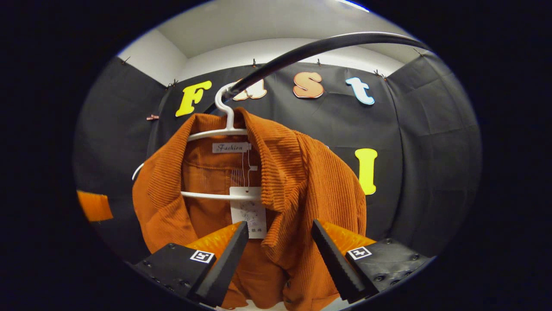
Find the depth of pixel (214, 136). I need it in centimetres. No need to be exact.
18 centimetres or so.

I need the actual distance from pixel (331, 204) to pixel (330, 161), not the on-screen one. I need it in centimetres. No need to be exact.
About 7 centimetres, straight-line.

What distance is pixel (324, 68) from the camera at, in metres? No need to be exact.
I'd say 0.77 metres.

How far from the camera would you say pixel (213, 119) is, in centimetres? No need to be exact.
It's 18 centimetres away.

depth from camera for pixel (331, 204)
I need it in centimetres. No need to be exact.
Roughly 16 centimetres.

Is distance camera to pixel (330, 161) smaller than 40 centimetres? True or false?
True

